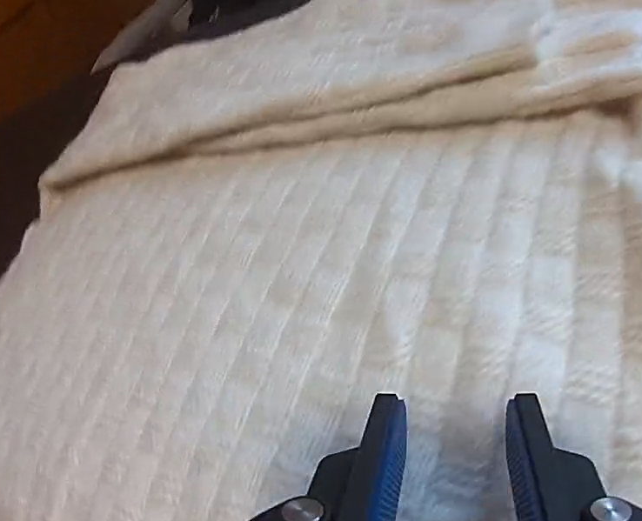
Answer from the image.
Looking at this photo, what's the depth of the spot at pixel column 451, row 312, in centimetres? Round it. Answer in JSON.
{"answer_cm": 18}
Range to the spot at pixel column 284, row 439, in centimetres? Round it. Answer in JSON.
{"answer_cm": 18}
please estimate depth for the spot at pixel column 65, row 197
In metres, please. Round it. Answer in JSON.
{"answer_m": 0.41}
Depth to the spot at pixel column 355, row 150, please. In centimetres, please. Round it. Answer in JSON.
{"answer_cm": 27}
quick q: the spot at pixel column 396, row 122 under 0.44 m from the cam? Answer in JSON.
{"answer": true}
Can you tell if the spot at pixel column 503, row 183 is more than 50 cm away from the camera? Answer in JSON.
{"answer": false}
